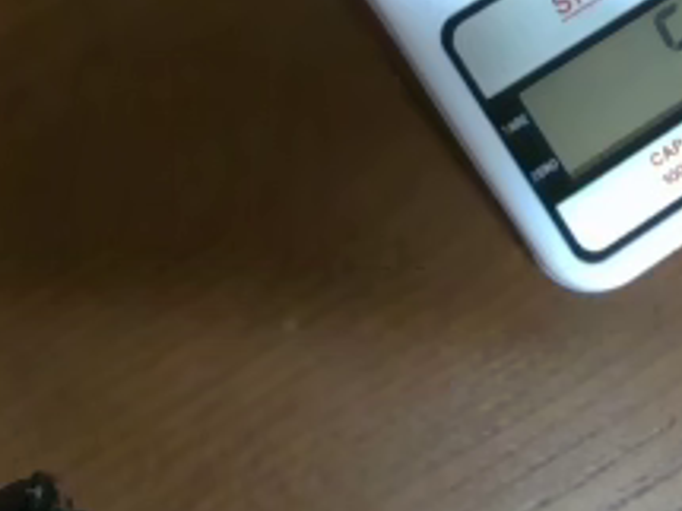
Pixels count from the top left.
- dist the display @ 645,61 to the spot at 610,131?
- 0.6 inches
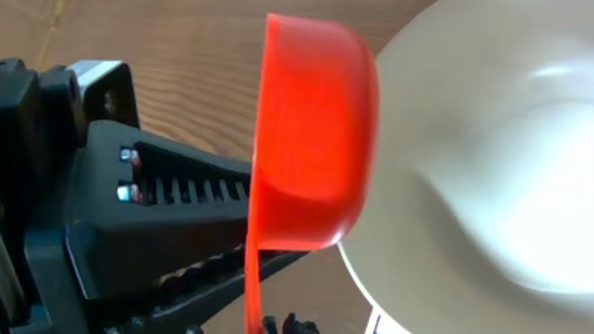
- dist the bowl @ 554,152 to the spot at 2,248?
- 9.6 inches
